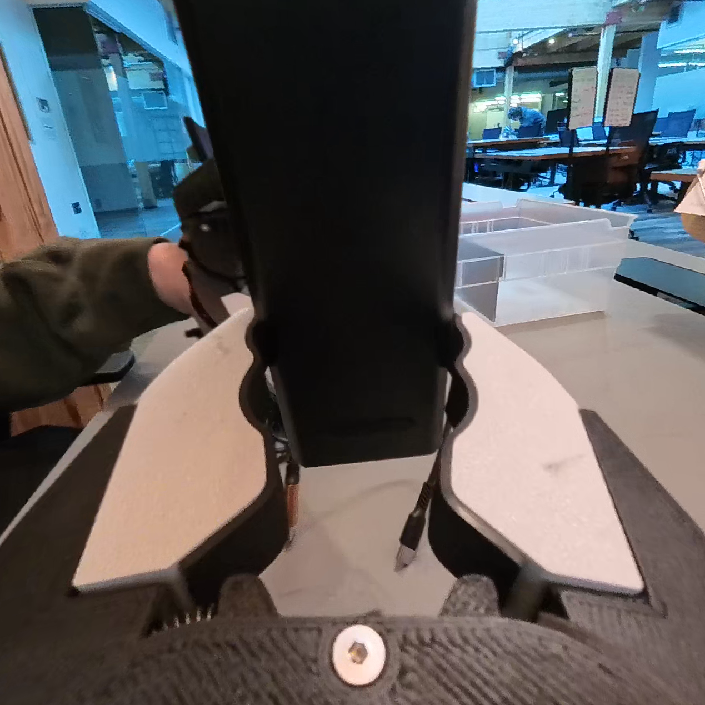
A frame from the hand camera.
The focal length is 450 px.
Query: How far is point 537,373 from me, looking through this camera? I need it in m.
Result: 0.101 m
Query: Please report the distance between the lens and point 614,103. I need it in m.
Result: 2.718 m
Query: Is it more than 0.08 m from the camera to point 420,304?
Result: Yep
